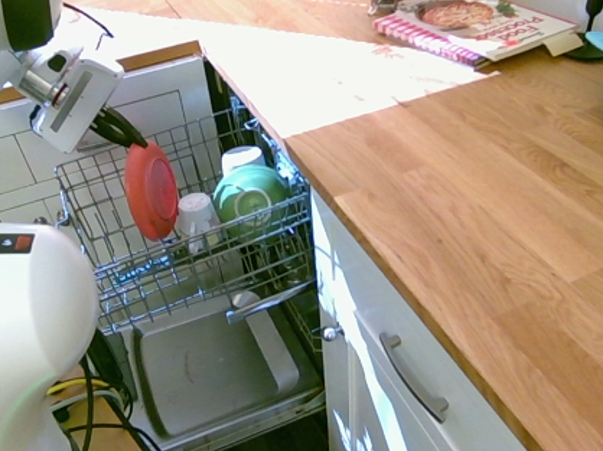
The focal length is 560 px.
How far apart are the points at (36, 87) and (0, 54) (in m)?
0.103
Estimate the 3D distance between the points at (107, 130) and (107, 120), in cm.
2.0
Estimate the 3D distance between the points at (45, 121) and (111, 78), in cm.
15.9
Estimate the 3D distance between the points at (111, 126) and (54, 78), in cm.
12.2
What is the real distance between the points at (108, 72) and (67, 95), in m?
0.095
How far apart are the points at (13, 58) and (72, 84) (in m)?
0.114
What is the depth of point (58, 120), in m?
0.996
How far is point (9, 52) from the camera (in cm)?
84.5
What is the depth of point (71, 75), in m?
0.939
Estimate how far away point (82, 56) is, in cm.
92.6
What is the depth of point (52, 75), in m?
0.931
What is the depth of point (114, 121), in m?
0.993
